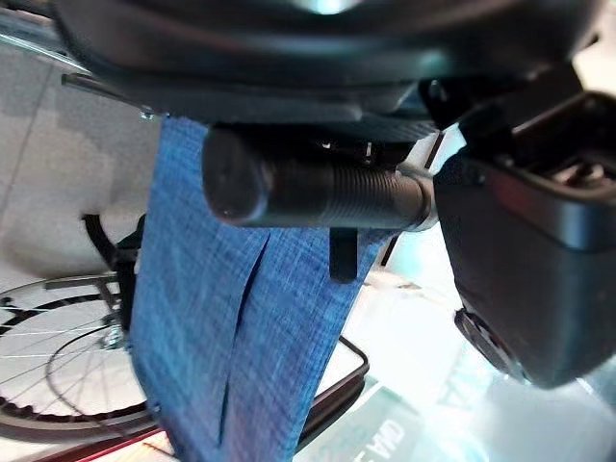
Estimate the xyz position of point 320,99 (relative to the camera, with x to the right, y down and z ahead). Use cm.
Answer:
(0.0, -2.5, 5.1)

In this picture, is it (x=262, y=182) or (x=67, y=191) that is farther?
(x=67, y=191)

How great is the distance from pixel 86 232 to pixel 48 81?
1.027ft

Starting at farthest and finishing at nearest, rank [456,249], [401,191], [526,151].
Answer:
1. [401,191]
2. [456,249]
3. [526,151]

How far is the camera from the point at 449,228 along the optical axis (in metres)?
0.075

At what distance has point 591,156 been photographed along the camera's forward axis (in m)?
0.050

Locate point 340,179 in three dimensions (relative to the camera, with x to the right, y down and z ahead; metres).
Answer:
(0.005, -0.017, 0.078)

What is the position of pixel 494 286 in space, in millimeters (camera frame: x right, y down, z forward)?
(39, 10, 66)

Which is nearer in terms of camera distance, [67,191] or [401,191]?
[401,191]

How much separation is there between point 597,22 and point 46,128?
0.784 meters

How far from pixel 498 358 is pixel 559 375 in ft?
0.048

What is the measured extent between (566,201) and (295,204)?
5.0cm

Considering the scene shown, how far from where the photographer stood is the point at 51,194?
0.601m

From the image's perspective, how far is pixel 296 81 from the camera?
0.047 meters

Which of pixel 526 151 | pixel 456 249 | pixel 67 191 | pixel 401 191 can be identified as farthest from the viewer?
pixel 67 191

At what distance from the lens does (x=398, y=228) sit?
0.385ft

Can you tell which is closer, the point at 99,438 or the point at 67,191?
the point at 99,438

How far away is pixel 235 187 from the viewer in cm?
6.5

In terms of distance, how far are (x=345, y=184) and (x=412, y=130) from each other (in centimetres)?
2.1

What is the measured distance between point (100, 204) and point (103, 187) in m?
0.042

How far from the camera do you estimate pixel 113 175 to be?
2.192 ft

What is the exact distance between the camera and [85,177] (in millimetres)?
632

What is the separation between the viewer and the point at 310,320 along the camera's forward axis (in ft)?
0.740
